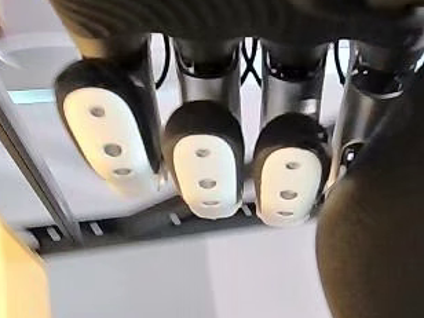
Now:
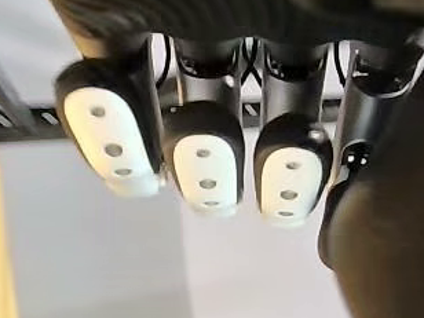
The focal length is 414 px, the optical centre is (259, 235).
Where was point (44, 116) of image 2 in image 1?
[92, 227]
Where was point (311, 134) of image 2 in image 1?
on the gripper
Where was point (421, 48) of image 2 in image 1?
on the gripper
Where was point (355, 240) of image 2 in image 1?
on the gripper
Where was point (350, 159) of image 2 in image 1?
on the gripper
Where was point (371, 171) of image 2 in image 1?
on the gripper
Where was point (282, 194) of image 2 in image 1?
on the gripper
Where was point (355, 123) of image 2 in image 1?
on the gripper
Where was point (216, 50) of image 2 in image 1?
on the gripper
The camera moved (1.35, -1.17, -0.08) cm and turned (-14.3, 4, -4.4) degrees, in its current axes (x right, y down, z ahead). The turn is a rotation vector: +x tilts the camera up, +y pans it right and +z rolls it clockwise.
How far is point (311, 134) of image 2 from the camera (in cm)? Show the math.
Same point in image 1: it moves with the camera, so can't triangulate
Estimated depth ≈ 8.8 cm
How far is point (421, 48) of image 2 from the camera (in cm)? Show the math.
Same point in image 1: it moves with the camera, so can't triangulate
Estimated depth ≈ 7.0 cm
